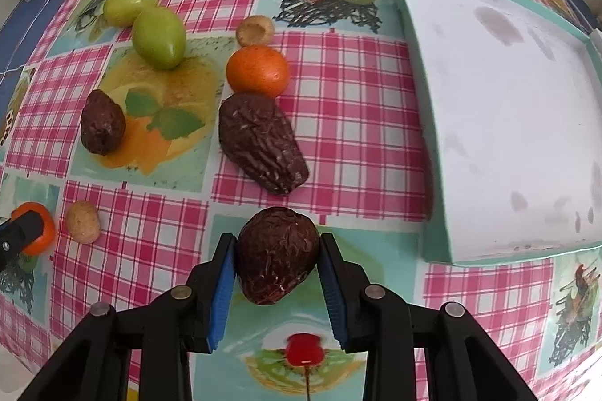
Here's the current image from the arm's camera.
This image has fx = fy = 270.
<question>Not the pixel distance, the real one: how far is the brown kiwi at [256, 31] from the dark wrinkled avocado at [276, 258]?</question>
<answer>5.2 in.</answer>
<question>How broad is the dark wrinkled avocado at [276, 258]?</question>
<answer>1.5 in.</answer>
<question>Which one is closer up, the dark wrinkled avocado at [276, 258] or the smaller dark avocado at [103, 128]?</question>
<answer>The dark wrinkled avocado.</answer>
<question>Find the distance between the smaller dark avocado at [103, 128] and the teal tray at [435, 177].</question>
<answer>7.1 in.</answer>
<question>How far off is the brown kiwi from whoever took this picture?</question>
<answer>6.1 in.</answer>
